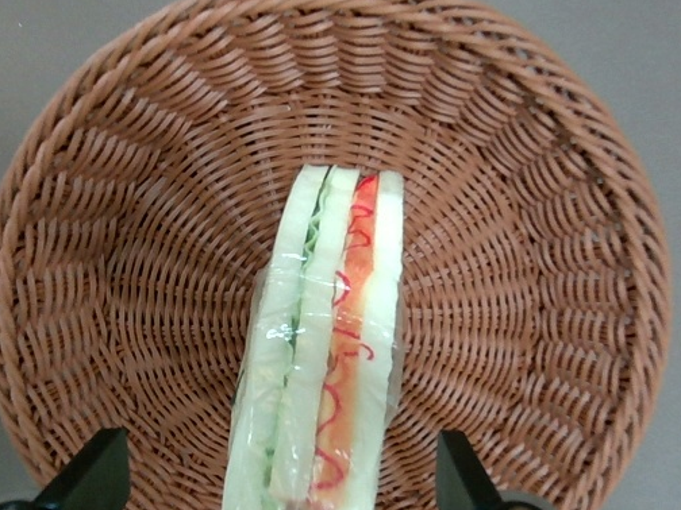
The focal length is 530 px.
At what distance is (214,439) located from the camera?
270mm

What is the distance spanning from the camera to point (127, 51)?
7.98 inches

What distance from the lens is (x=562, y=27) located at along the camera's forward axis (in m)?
0.261

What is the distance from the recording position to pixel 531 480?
25.1 cm

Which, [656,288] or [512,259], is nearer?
[656,288]

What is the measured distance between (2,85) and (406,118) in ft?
0.653

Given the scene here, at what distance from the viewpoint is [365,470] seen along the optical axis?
0.163 m

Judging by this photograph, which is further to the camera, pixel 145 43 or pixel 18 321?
pixel 18 321

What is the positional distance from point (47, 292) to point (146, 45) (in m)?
0.118

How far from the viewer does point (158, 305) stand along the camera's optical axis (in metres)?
0.260

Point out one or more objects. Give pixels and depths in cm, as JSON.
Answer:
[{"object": "basket", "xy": [118, 279], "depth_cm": 25.8}]

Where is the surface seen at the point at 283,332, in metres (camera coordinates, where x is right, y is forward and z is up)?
(-0.020, 0.185, -0.028)

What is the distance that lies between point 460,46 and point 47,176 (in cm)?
17.4

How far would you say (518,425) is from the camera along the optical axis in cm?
26.8

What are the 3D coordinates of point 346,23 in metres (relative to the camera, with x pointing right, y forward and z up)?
(0.002, 0.210, 0.091)

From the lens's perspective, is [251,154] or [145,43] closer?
[145,43]

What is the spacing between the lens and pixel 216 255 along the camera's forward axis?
0.839ft

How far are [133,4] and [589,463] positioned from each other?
30.3 cm
